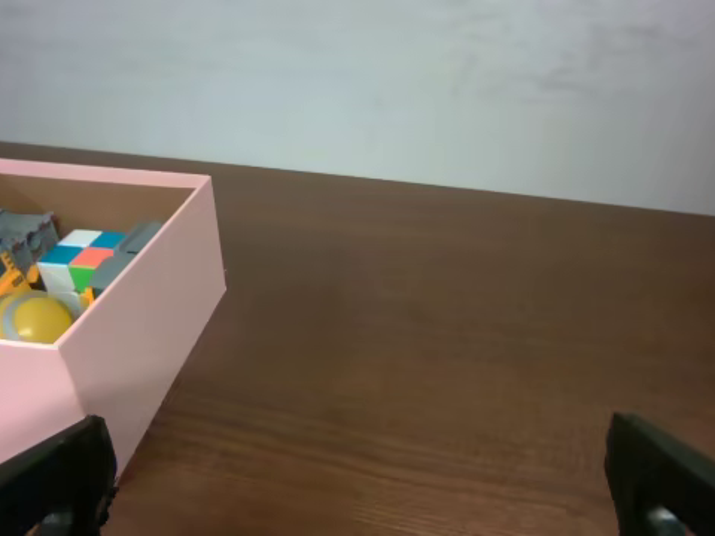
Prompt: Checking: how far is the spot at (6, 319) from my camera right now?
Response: 11.2 inches, roughly.

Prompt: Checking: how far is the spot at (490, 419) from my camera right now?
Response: 12.2 inches, roughly.

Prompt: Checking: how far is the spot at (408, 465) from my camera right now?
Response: 11.0 inches, roughly.

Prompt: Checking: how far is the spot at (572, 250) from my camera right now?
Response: 19.5 inches, roughly.

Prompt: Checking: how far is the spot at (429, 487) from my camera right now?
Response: 10.6 inches, roughly.

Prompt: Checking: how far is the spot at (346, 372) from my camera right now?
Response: 13.3 inches, roughly.

